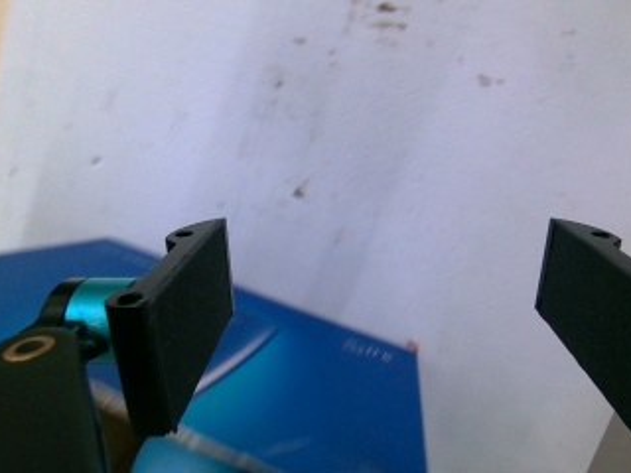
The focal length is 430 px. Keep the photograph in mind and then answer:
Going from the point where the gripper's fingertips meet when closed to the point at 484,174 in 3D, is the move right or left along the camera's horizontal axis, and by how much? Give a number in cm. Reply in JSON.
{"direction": "right", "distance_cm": 9.4}

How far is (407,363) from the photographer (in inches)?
10.88

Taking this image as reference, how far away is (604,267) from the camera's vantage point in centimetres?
7.9

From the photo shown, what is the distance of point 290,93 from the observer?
0.294 metres

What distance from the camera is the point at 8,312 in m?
0.201

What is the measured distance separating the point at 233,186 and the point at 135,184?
0.075 m

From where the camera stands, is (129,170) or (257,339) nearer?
(257,339)

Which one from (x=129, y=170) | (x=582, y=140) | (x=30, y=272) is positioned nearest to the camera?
(x=30, y=272)

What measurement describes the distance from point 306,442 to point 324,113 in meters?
0.205

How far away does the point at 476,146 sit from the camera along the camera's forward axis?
0.275 meters

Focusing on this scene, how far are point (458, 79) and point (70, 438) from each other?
11.11 inches

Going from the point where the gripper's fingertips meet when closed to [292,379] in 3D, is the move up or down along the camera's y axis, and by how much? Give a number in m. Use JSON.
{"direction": "down", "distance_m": 0.064}

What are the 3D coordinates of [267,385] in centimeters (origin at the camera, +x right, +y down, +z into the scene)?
(-2.2, 7.1, 20.5)

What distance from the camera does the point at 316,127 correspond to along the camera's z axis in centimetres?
29.4

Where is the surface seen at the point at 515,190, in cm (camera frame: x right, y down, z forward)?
(13.3, -3.1, 27.4)

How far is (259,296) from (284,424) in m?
0.142

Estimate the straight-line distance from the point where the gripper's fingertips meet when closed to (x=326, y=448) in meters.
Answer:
0.099

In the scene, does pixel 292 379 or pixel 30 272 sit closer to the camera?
pixel 292 379

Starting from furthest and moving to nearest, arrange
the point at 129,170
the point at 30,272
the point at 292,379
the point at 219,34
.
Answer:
the point at 129,170 > the point at 219,34 > the point at 30,272 > the point at 292,379

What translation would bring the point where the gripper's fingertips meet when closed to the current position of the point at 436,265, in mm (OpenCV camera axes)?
(65, 12, 177)

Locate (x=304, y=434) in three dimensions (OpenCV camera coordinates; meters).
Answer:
(-0.004, 0.082, 0.177)

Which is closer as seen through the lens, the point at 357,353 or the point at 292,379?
the point at 292,379

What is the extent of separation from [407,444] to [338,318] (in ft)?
0.409

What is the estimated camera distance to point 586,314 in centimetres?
8.4

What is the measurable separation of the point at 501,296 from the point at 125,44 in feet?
1.041

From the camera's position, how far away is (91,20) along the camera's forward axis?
315 millimetres

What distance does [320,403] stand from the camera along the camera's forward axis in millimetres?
204
